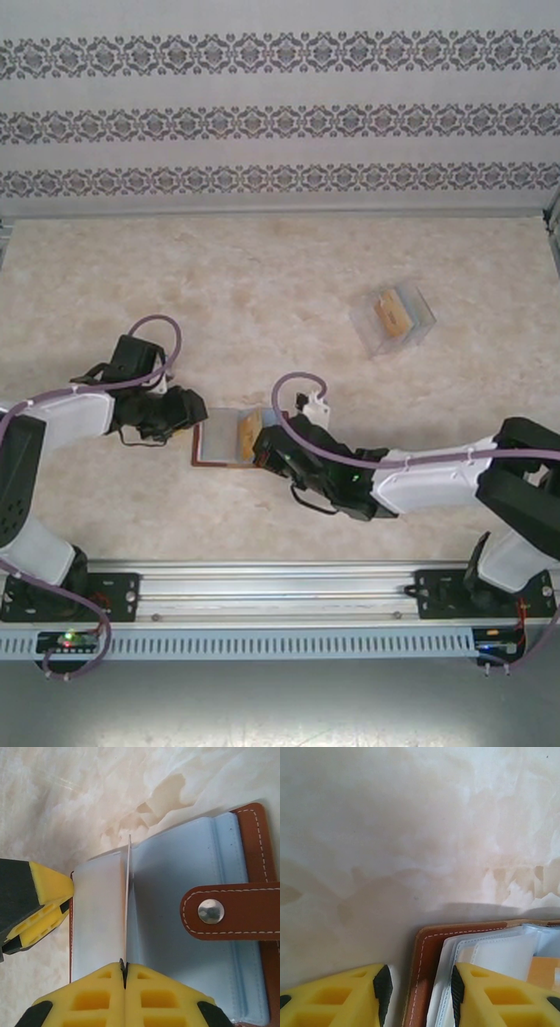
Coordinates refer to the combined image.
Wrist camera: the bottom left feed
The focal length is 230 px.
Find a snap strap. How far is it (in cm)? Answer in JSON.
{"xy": [210, 911], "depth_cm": 9.5}
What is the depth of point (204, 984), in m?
0.109
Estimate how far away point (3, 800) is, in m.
0.413
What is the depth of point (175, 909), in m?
0.121
